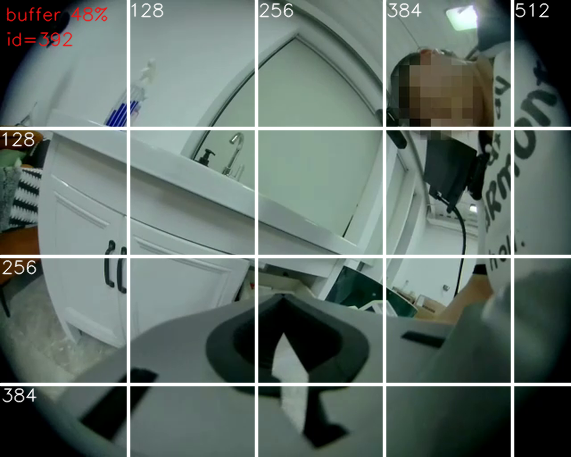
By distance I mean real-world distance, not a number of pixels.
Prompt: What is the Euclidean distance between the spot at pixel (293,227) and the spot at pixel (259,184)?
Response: around 28.3 inches

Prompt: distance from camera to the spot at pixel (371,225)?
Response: around 51.9 inches

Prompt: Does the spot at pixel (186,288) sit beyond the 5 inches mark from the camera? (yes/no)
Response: yes

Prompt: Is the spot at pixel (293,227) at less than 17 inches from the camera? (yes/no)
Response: yes

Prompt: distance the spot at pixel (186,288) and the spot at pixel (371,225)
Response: around 63.2 inches

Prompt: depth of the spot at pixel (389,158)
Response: around 49.4 inches

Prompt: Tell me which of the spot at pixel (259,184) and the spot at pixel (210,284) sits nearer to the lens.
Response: the spot at pixel (210,284)

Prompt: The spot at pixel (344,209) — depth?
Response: around 53.2 inches

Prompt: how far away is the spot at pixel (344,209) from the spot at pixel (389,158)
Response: around 35.3 inches

